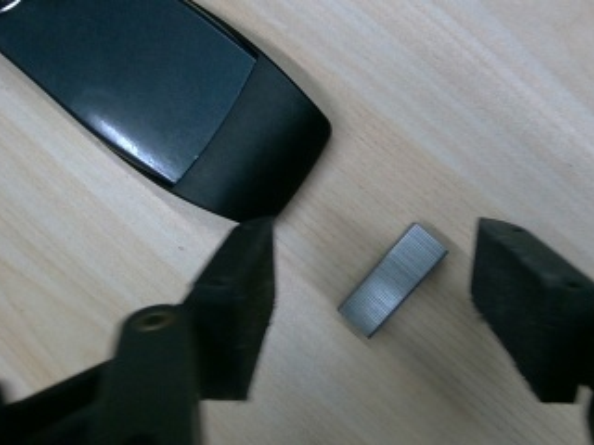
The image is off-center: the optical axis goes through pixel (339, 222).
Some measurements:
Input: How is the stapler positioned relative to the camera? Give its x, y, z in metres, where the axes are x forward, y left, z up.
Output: (0.115, 0.051, 0.034)
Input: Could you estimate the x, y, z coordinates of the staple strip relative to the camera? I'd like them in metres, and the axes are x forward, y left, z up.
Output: (0.121, -0.016, -0.017)
